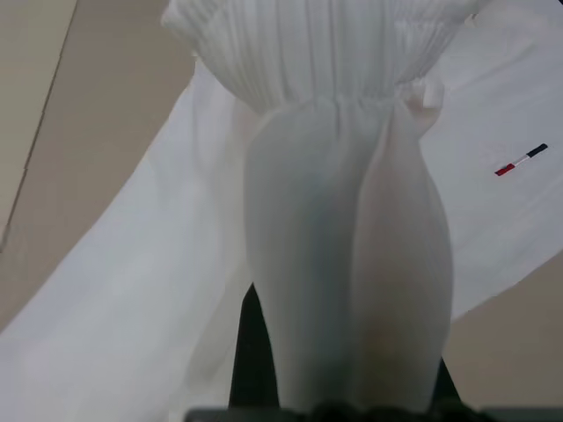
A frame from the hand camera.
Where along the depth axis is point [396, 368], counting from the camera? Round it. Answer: I'd say 0.07 m.
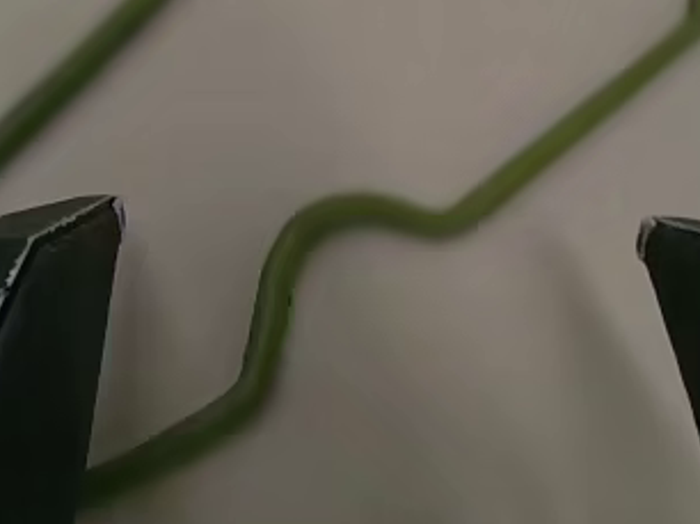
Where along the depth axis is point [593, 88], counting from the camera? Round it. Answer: I'd say 0.16 m.
